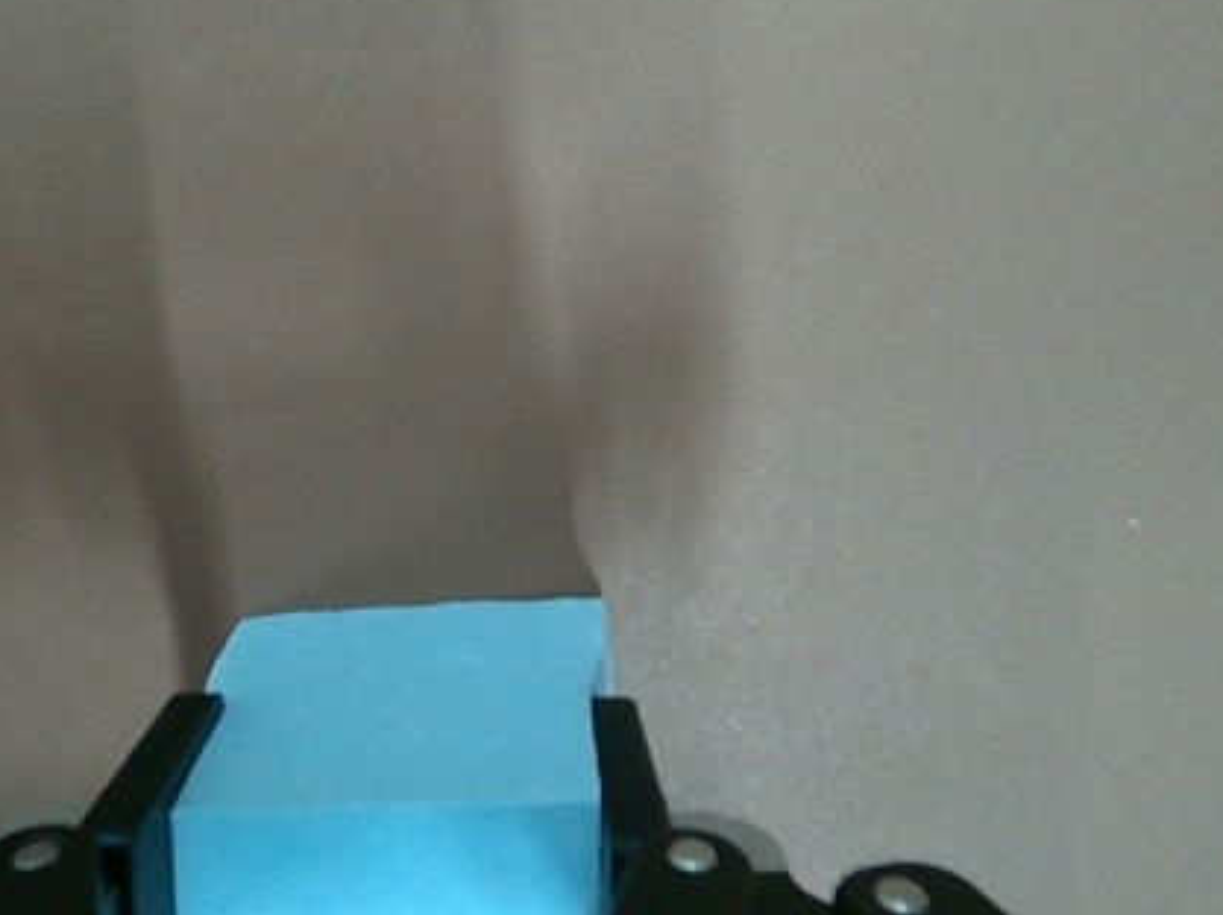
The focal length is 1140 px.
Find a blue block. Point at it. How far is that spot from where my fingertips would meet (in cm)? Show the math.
Where the fingertips would meet: at (398, 797), depth ≈ 16.4 cm
Blue block: at (379, 825), depth ≈ 12.7 cm
Ahead = object depth − fingertip depth = 12.7 − 16.4 = -3.7 cm
Right of the fingertips ≈ 0.0 cm
Down from the fingertips ≈ -1.1 cm
Straight-line distance = √(ahead² + right² + down²) = √((-3.7)² + 0.0² + (-1.1)²) = 3.9 cm
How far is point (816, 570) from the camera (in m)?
0.18
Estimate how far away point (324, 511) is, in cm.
18.2
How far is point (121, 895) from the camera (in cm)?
12.1
